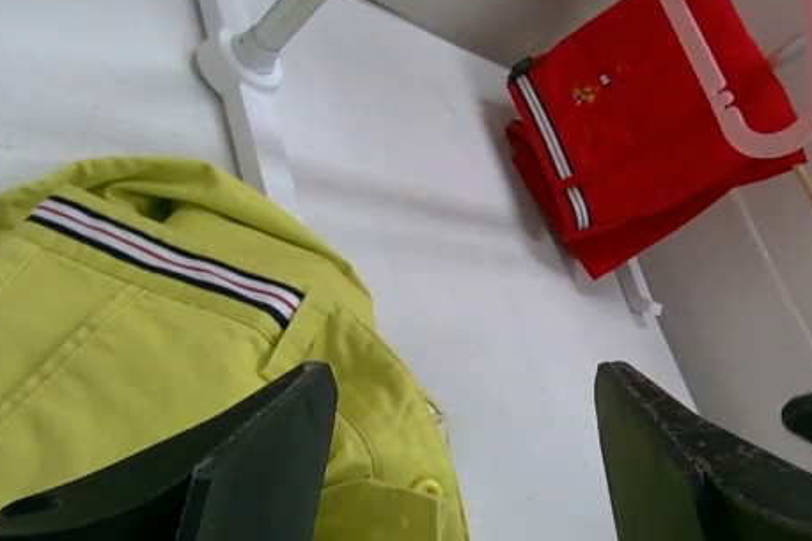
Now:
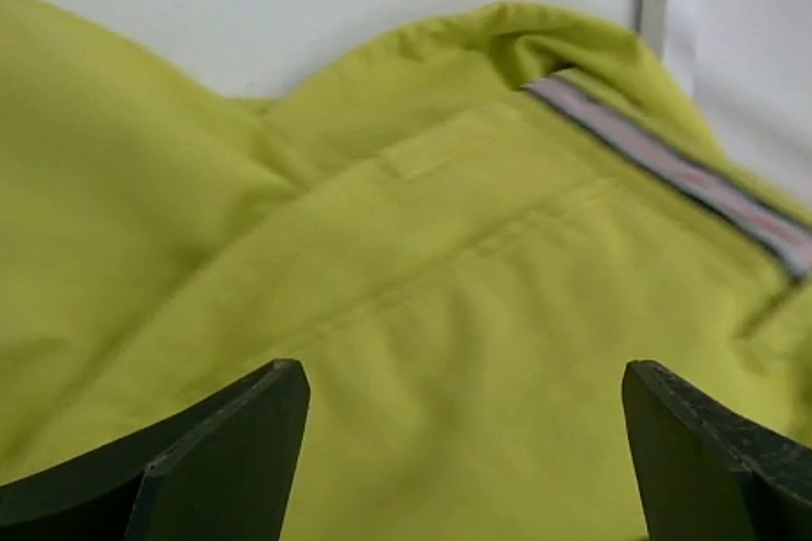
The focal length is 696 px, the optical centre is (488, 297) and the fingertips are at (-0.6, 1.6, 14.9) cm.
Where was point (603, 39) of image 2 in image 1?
[183, 172]
